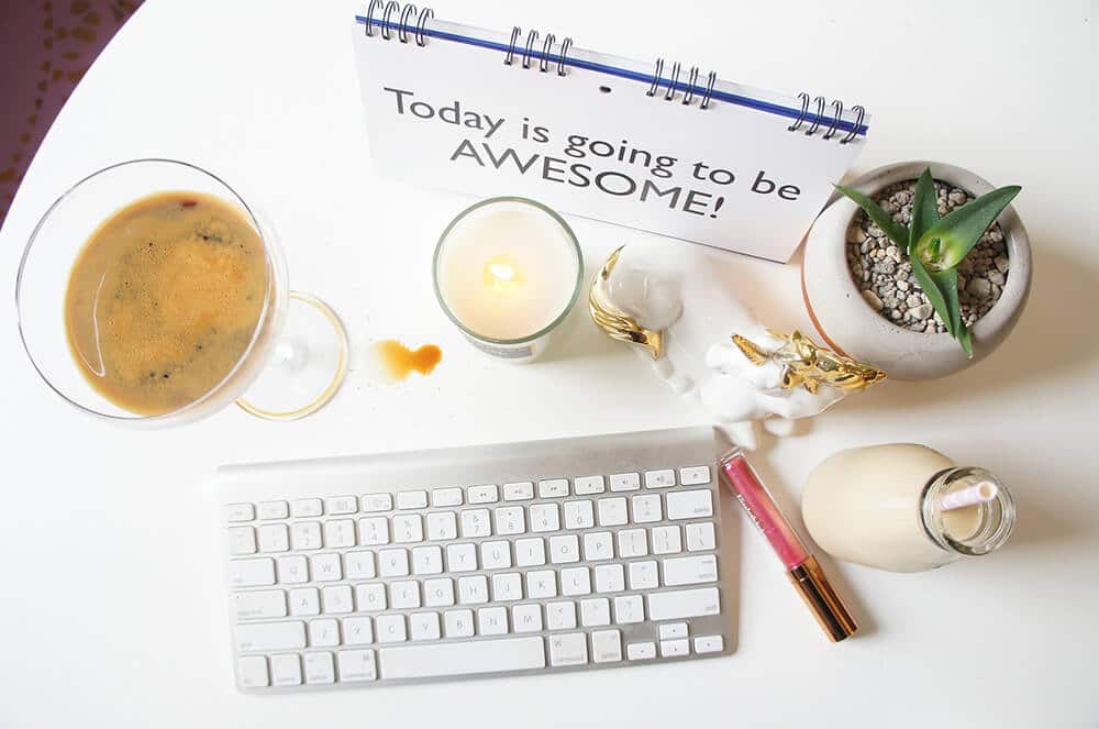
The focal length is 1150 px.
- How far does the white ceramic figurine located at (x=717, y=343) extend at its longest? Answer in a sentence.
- In the real world, the longest dimension of the white ceramic figurine located at (x=717, y=343) is about 13.9 centimeters.
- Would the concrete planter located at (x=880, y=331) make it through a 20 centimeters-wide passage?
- yes
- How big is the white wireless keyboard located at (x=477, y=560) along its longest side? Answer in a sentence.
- The estimated length of the white wireless keyboard located at (x=477, y=560) is 27.1 centimeters.
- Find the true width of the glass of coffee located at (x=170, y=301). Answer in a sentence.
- The glass of coffee located at (x=170, y=301) is approximately 13.4 centimeters in width.
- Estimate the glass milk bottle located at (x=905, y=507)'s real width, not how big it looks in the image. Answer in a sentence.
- The glass milk bottle located at (x=905, y=507) measures 6.4 centimeters across.
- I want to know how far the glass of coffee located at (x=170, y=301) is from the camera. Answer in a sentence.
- The glass of coffee located at (x=170, y=301) is at a depth of 59.0 centimeters.
